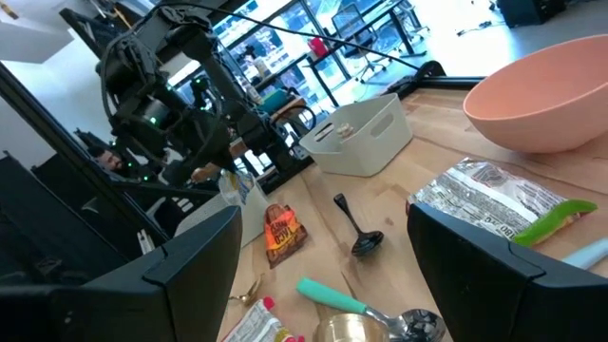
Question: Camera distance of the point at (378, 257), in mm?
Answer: It's roughly 356mm from the lens.

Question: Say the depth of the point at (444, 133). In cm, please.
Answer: Estimated at 49.5cm.

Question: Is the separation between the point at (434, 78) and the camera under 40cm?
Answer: no

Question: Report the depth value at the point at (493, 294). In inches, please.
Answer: Depth: 2.6in.

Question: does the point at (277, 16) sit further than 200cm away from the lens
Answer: yes

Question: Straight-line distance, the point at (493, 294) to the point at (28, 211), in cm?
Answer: About 371.2cm, straight-line.

